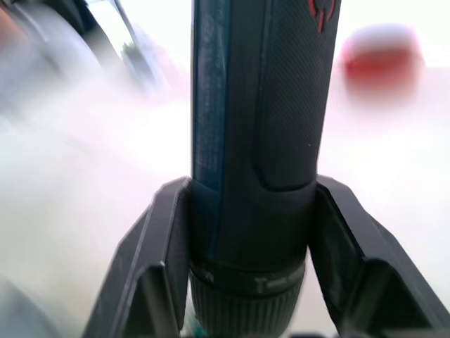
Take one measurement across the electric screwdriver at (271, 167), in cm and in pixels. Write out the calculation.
Physical span ≈ 3.2 cm
Edge pixels: (192, 166), (315, 168)
Span in pixels = √((315 − 192)² + (168 − 166)²) = 123 px
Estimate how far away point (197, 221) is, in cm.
7.8
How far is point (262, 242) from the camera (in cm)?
7.2
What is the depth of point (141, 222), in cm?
6.8
